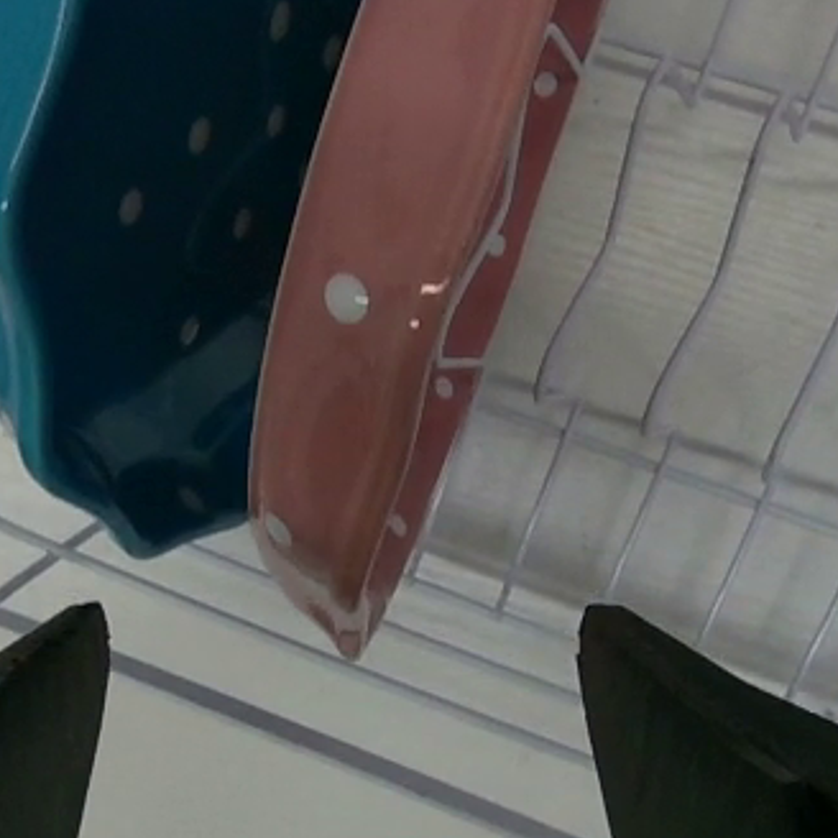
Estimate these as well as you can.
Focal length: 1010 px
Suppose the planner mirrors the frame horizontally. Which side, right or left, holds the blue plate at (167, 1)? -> right
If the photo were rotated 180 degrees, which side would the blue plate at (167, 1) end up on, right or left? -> right
